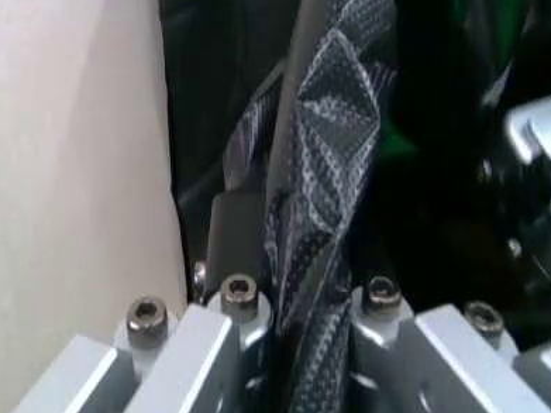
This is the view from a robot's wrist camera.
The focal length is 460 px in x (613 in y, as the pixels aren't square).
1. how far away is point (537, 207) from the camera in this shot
~5.9in
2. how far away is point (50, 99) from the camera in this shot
~13.6in
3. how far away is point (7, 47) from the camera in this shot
~12.8in
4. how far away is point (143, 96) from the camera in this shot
~14.9in
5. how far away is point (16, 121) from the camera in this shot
~13.4in
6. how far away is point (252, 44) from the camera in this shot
~13.4in
